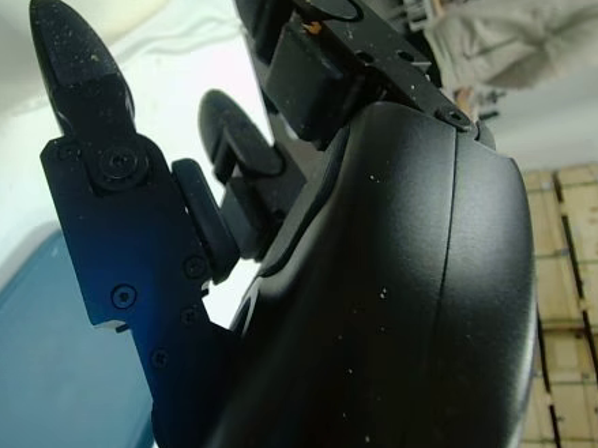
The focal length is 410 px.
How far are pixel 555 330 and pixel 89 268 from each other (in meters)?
3.05

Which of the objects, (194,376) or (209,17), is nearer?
(194,376)

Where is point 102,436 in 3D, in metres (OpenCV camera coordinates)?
(-0.138, 0.150, 0.281)

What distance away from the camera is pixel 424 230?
7.0cm

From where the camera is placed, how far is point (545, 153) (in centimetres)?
294.3

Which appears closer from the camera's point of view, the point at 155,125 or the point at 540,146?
the point at 155,125

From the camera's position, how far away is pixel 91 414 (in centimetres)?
27.6

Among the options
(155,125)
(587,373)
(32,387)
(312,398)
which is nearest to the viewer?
(312,398)

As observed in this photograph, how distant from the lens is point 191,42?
0.42 m

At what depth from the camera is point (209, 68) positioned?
45.1 centimetres

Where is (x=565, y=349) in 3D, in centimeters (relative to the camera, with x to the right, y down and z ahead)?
(149.3, 70.1, 257.7)

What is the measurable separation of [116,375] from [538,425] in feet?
9.89

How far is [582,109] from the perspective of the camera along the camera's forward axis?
9.345 feet

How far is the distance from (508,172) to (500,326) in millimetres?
31

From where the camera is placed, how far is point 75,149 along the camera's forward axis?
0.07m

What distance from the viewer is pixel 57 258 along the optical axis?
267 millimetres

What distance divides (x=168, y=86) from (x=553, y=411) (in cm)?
299.6

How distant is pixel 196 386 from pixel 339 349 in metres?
0.03

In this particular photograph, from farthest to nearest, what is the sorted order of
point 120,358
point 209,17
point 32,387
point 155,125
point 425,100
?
point 209,17 > point 155,125 > point 120,358 > point 32,387 > point 425,100

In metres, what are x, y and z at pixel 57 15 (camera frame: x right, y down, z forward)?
(-0.055, -0.048, 0.084)

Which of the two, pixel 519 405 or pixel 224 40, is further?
pixel 224 40

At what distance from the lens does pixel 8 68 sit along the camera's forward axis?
139mm

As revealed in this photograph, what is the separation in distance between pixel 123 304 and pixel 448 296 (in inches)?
2.11
